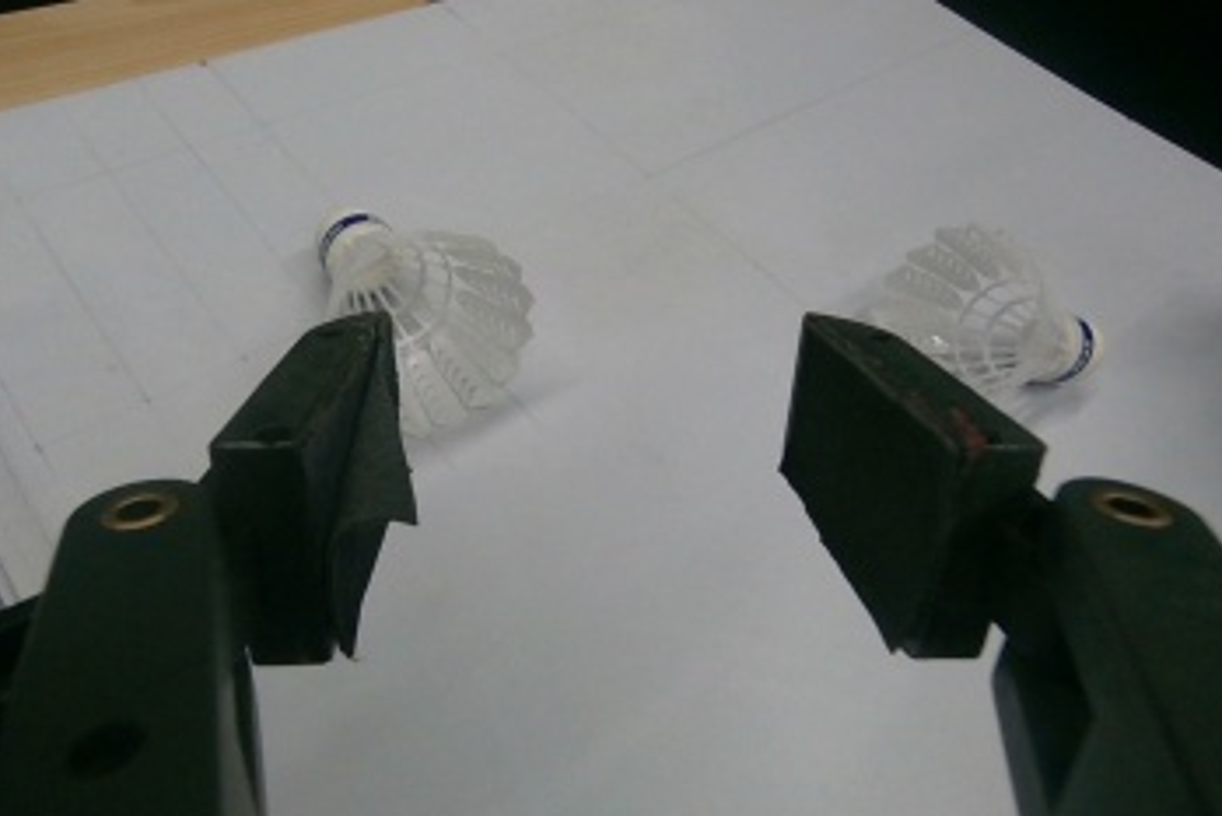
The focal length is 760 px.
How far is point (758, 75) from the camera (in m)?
0.38
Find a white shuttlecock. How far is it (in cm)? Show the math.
Location: (435, 278)
Endpoints: (378, 218), (494, 401)
Apparent size = √((494 - 378)² + (401 - 218)²) = 217 px
Physical size ≈ 6.9 cm
Distance from the camera = focal length · physical size / apparent size = 760 · 6.9 / 217 = 24.2 cm
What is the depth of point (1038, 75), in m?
0.43
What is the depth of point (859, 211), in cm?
32.8
